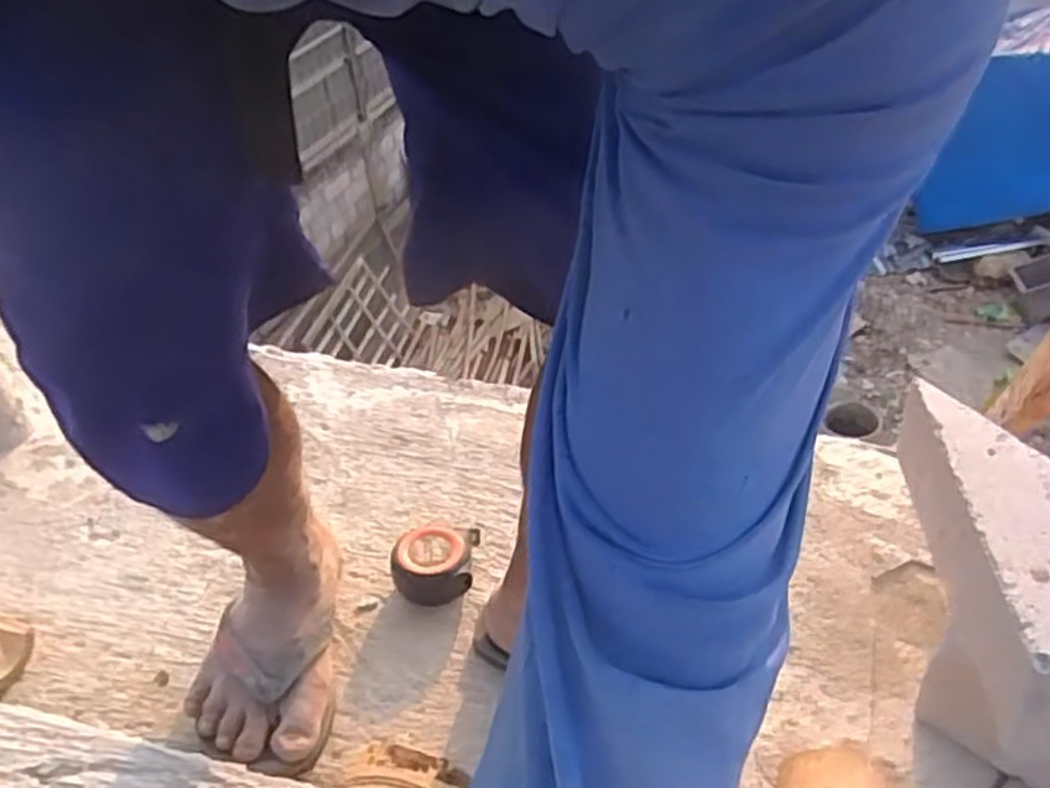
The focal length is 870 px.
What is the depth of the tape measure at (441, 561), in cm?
77.9
